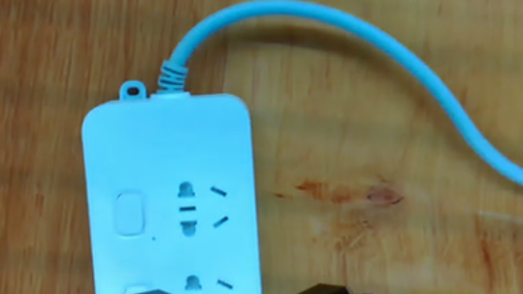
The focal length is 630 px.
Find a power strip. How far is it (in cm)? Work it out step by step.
Position in the image: (166, 141)
Edges: (89, 202), (253, 191)
Apparent size = √((253 - 89)² + (202 - 191)²) = 164 px
True size ≈ 7.2 cm
Distance from the camera = focal length × true size / apparent size = 630 × 7.2 / 164 = 27.7 cm
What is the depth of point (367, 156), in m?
0.31
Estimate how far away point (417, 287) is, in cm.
31.3
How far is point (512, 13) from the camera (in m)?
0.30
